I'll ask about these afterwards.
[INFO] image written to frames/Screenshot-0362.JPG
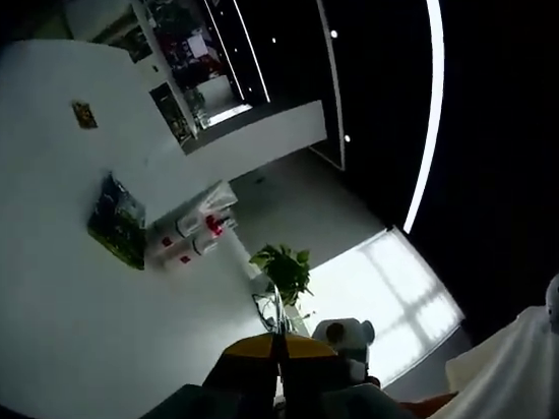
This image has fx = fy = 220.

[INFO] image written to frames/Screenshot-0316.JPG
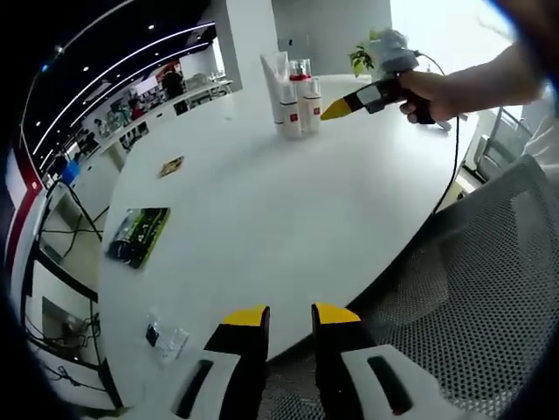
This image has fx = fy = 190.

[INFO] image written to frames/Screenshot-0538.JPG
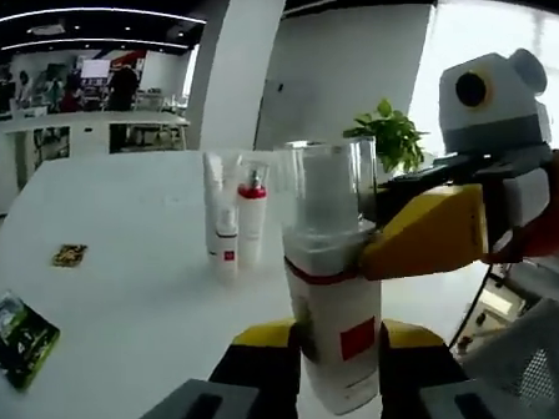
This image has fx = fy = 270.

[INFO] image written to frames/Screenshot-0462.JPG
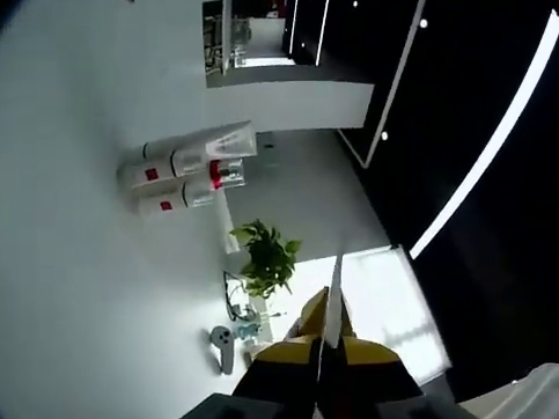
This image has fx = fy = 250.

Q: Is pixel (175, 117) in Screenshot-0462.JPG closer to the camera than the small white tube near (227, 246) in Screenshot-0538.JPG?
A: no
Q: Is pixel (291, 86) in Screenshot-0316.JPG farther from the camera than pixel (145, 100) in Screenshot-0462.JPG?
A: no
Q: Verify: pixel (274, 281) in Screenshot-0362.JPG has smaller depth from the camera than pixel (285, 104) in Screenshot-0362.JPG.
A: yes
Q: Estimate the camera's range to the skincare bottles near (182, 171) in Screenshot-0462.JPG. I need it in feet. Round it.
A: around 1 foot
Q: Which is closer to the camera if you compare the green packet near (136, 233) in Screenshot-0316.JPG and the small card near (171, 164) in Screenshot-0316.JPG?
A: the green packet
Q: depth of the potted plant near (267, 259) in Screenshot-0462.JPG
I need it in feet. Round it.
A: around 4 feet
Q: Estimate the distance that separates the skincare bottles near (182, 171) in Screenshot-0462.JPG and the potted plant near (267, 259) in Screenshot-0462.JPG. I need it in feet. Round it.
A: around 3 feet
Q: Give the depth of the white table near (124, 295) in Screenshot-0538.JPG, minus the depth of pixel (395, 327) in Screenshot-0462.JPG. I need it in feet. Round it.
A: -6 feet
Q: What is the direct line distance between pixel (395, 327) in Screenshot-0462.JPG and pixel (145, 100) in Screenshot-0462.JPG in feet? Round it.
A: around 9 feet
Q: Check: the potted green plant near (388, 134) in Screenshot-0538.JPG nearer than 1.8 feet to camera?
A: no
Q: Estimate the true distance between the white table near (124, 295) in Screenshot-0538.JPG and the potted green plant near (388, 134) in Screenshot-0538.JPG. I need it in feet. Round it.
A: around 3 feet
